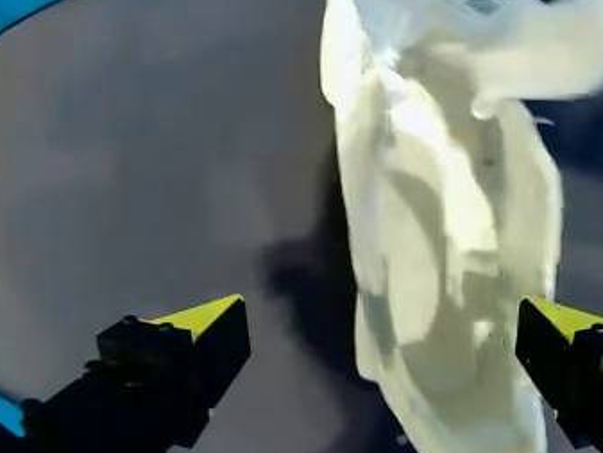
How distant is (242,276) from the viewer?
235 mm

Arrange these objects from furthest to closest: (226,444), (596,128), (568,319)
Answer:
(226,444), (596,128), (568,319)

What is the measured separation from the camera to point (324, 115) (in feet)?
0.74

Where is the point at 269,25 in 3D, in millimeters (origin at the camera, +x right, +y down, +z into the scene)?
(-27, -134, 233)

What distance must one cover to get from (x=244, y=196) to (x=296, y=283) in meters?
0.06

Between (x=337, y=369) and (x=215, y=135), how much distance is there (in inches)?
6.52

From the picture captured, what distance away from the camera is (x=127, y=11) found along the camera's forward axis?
25.9 cm

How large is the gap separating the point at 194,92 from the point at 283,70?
0.214 feet

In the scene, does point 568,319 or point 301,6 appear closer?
point 568,319

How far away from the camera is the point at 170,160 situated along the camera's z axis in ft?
0.81

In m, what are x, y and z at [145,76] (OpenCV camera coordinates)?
(-0.122, -0.104, 0.252)

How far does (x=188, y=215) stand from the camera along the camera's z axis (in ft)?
0.80

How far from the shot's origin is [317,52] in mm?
226

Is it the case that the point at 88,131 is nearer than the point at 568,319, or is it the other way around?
the point at 568,319

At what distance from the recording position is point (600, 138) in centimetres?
18.8

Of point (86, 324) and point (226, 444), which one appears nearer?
point (226, 444)

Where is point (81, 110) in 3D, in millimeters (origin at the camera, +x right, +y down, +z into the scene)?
(-187, -83, 265)

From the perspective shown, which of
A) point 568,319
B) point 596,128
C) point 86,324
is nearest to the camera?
point 568,319

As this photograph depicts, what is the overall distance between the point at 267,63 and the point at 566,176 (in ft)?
0.69

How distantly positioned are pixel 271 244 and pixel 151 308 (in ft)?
0.34

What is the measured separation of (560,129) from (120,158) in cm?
30.6

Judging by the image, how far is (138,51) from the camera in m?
0.25

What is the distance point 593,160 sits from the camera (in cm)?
19.0
